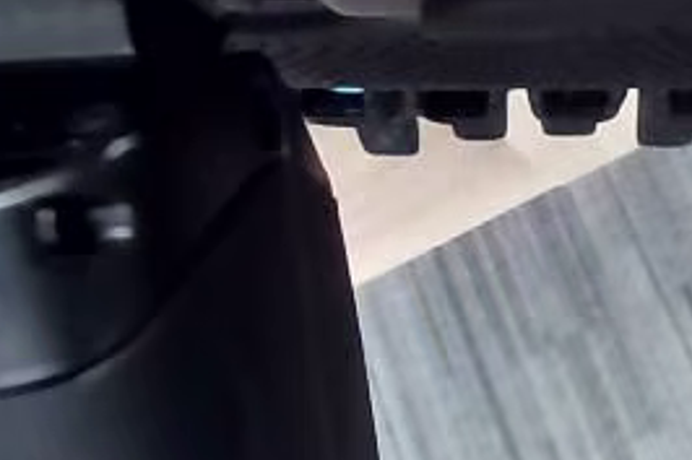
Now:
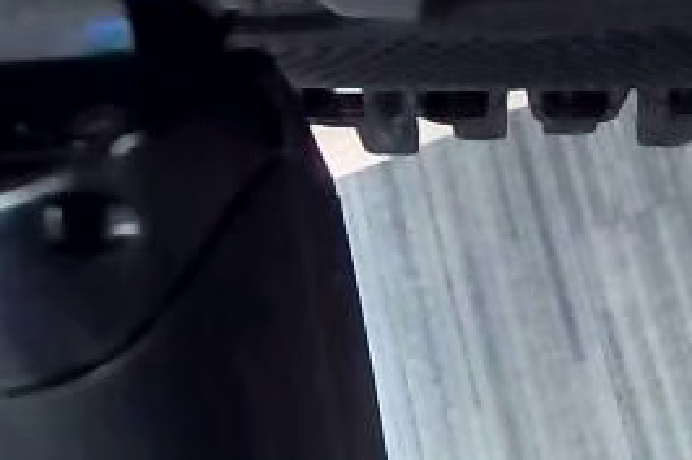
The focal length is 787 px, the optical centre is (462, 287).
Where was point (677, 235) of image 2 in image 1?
[609, 356]
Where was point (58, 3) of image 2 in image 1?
on the gripper
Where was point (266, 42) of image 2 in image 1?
on the gripper
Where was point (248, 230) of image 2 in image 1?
on the gripper
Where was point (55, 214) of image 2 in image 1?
on the gripper
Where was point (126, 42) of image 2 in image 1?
on the gripper
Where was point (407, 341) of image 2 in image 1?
out of view
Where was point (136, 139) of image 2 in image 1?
on the gripper
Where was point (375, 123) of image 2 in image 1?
on the gripper
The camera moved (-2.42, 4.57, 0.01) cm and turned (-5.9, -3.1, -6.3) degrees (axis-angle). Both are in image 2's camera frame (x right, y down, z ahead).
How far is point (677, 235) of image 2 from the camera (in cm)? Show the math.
Same point in image 1: (609, 356)
Lens distortion: small
With the camera's turn undone = (609, 356) rotated by (5.9, 3.1, 6.3) degrees = (649, 293)
Shift in y = 293 - 235 = 58 px
Pixels from centre = 293 - 287 = 6 px
Depth = (focal length * move down - pixels from centre * move ahead) / shift = (787 * 4.57 - 6 * 0.01) / 58 = (3596.59 - 0.06) / 58 = 3596.53 / 58 = 62.0 cm
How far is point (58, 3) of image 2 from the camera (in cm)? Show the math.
Same point in image 1: it moves with the camera, so can't triangulate
Depth ~ 4.9 cm
